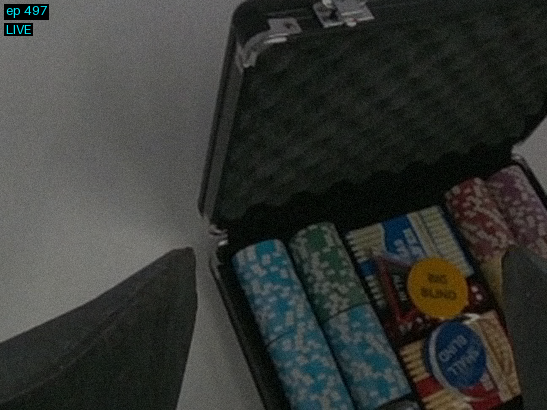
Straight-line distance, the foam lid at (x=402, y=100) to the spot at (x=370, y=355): 0.174 m.
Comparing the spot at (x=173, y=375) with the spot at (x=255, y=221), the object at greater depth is the spot at (x=255, y=221).
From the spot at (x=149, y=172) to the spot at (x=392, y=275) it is 0.207 m.
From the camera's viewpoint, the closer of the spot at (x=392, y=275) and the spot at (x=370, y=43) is the spot at (x=370, y=43).
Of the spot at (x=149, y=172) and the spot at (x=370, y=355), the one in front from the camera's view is the spot at (x=370, y=355).
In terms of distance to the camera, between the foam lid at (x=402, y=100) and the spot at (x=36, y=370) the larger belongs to the foam lid at (x=402, y=100).
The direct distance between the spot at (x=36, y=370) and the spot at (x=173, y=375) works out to 0.051 m.
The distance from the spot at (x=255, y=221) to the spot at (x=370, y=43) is 0.174 m.
